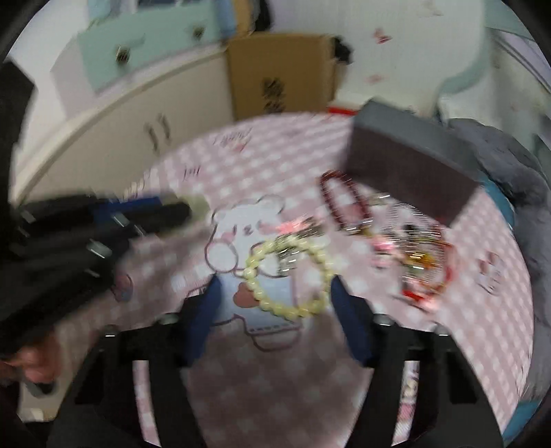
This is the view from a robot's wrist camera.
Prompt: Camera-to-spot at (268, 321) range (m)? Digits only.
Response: 0.137

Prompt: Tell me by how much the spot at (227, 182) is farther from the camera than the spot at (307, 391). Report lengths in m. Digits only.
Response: 0.115

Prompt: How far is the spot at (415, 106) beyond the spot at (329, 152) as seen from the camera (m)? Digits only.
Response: 0.891

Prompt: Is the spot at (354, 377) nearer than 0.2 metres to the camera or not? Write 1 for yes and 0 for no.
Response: 1

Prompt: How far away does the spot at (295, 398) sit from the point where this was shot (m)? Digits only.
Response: 0.102

